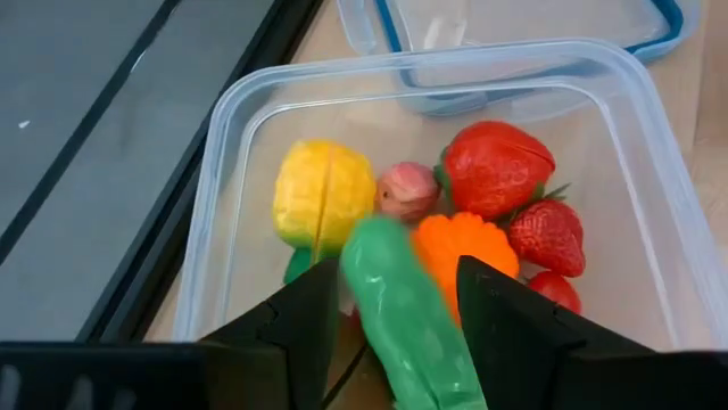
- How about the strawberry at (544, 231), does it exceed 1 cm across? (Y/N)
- Y
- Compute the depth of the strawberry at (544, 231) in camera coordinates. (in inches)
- 6.0 in
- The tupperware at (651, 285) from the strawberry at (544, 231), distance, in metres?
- 0.067 m
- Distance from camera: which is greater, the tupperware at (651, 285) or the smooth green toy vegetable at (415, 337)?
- the tupperware
